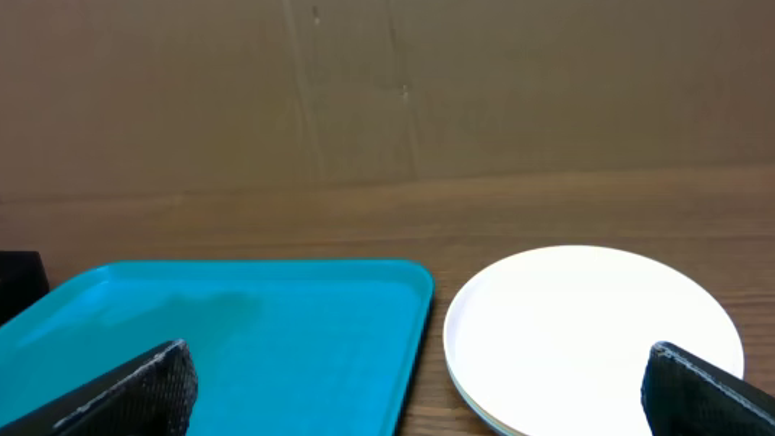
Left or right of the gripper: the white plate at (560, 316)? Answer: Right.
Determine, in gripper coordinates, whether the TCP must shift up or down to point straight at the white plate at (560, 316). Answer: Down.
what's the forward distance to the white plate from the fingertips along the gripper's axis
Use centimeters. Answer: 21.2 cm.
